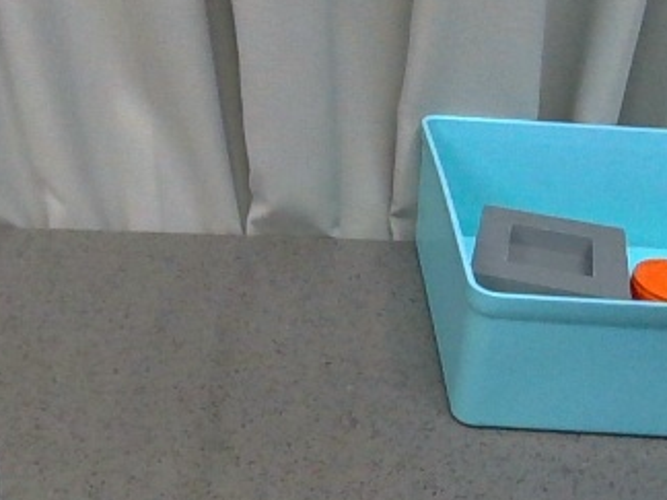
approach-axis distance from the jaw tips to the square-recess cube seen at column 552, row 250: 37.7cm
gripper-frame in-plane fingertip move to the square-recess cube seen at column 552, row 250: Right 17.7cm / down 16.3cm
